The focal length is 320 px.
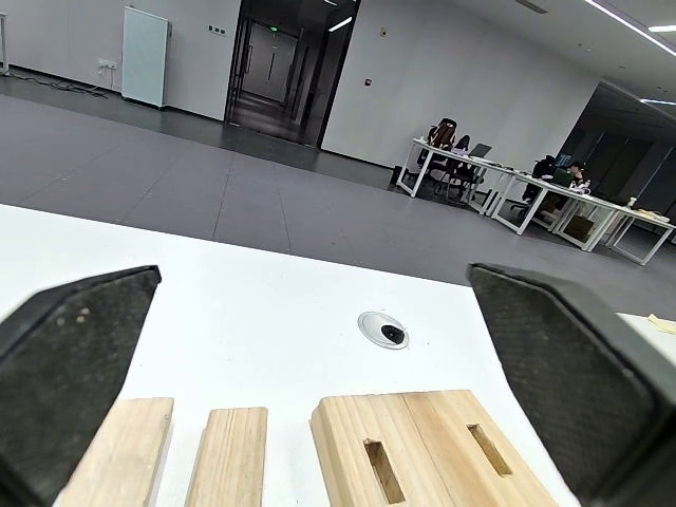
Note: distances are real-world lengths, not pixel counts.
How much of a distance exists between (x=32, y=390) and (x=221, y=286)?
310mm

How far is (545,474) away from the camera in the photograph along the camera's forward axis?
0.838 feet

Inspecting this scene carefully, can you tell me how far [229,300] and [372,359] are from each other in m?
0.160

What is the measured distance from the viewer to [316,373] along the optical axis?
0.283 meters

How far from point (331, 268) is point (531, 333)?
1.316 feet

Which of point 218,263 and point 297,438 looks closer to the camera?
point 297,438

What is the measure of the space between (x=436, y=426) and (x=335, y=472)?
0.087 m

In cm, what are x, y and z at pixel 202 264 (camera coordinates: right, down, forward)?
(-15.7, -0.2, 37.8)

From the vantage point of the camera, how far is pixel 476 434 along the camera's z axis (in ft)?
0.818

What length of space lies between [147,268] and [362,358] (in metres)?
0.260

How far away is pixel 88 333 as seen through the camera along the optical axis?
65 millimetres

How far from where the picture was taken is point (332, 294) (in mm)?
405

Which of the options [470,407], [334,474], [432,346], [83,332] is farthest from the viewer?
[432,346]

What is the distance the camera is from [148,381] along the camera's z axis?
0.226 m

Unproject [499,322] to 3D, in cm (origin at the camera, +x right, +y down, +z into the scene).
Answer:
(4.1, 1.4, 7.9)

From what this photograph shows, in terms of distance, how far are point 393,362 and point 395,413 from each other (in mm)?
95

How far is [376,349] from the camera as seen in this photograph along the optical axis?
33.9cm

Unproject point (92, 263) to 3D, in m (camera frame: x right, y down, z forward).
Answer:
(-0.245, -0.003, 0.324)

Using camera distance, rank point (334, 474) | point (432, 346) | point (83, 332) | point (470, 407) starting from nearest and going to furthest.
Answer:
point (83, 332), point (334, 474), point (470, 407), point (432, 346)

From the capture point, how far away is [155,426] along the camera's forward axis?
19.2cm

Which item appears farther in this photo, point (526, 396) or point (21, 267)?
point (21, 267)

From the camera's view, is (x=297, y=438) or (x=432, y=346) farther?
(x=432, y=346)

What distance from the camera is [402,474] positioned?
0.642ft
